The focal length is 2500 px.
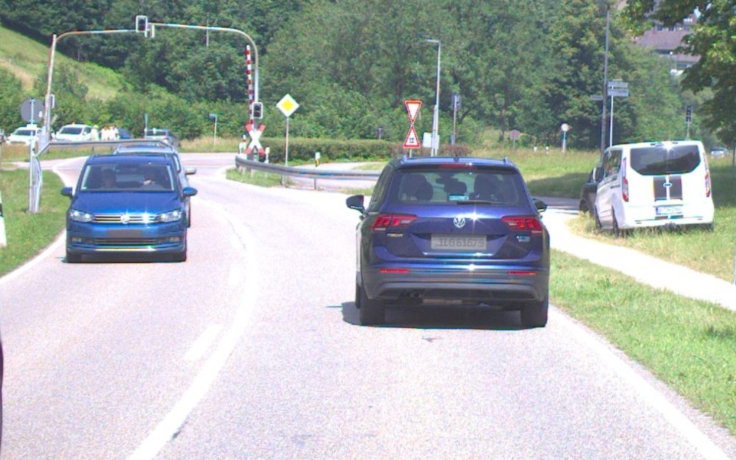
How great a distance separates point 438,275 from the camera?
2248 cm

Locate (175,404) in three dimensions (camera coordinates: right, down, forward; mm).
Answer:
(-1245, 1126, 16263)

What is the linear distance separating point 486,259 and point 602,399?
5734mm

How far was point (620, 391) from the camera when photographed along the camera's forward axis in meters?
17.6

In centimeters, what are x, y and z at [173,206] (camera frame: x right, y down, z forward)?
(-296, -35, 3820)

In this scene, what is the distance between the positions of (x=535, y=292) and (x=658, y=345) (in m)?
1.84

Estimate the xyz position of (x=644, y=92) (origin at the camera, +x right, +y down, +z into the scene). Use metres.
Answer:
(8.78, -4.35, 79.08)

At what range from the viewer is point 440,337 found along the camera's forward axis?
74.2ft

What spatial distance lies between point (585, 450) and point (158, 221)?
24509 mm

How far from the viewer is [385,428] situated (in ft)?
48.6

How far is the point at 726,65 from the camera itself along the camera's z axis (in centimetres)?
6083

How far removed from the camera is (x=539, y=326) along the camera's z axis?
24.5 meters

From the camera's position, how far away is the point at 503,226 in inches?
893

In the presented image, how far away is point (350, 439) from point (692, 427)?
220 cm

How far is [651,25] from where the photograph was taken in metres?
63.7

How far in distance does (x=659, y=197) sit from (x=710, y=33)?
14559mm

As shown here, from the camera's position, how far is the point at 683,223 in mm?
49187
